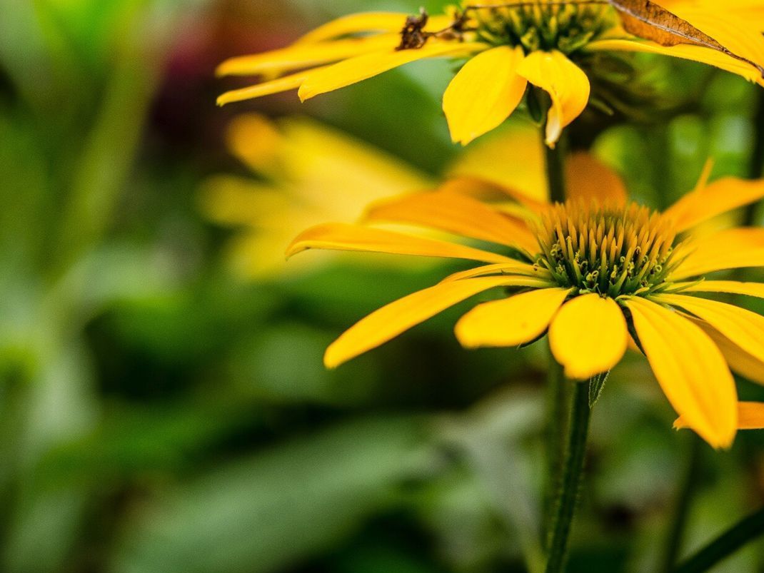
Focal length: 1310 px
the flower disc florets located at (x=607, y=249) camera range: 9.7 inches.
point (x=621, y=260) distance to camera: 9.7 inches.
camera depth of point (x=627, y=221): 10.1 inches.
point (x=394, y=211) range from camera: 10.1 inches.
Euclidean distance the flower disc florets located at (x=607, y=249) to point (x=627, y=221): 0.4 inches.
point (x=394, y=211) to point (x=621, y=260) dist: 1.8 inches.
